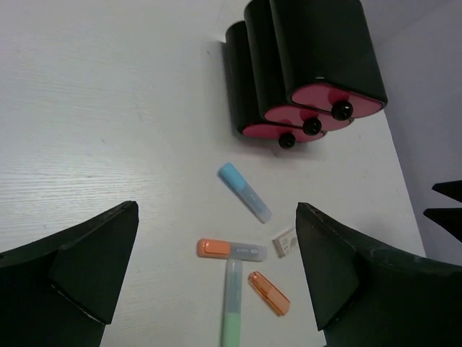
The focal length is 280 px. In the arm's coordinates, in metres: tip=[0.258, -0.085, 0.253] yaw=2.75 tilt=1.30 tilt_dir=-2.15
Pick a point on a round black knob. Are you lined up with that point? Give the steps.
Round black knob: at (342, 108)
Where the gripper would land, going straight down: (110, 248)
Offset right in the picture ≈ 0.255 m
Offset up in the picture ≈ 0.197 m
Picture right, in the arm's axes = (cos(yaw), sin(yaw)) = (cos(2.75), sin(2.75)) = (-0.924, 0.382)
Picture up, in the arm's axes = (-sin(yaw), cos(yaw)) = (-0.382, -0.924)
Move = offset right * picture right + offset up * picture up = 0.255 * (-0.924, 0.382) + 0.197 * (-0.382, -0.924) = (-0.311, -0.085) m
Target = tip + move = (0.258, -0.085) + (-0.311, -0.085) = (-0.053, -0.170) m
Length of the move = sqrt((-0.311)^2 + (-0.085)^2) = 0.322 m
Lined up (within 0.02 m)? 0.322 >= 0.02, so no
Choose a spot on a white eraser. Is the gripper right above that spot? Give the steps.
White eraser: at (286, 242)
Where the gripper would land, going straight down: (110, 248)
Offset right in the picture ≈ 0.272 m
Offset up in the picture ≈ 0.025 m
Picture right, in the arm's axes = (cos(yaw), sin(yaw)) = (cos(2.75), sin(2.75)) = (-0.924, 0.382)
Picture up, in the arm's axes = (-sin(yaw), cos(yaw)) = (-0.382, -0.924)
Move = offset right * picture right + offset up * picture up = 0.272 * (-0.924, 0.382) + 0.025 * (-0.382, -0.924) = (-0.261, 0.081) m
Target = tip + move = (0.258, -0.085) + (-0.261, 0.081) = (-0.003, -0.004) m
Length of the move = sqrt((-0.261)^2 + 0.081^2) = 0.273 m
Lined up (within 0.02 m)? 0.273 >= 0.02, so no
